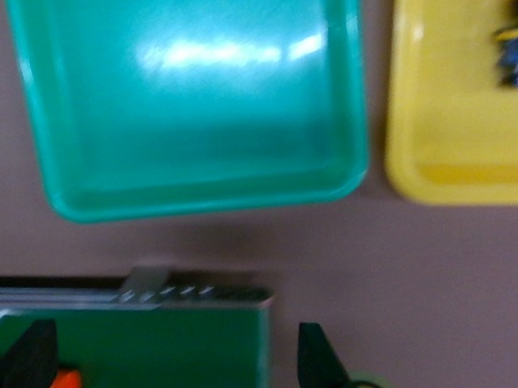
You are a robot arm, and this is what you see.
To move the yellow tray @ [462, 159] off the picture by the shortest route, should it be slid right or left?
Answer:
right
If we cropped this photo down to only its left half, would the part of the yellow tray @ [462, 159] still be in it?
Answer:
no
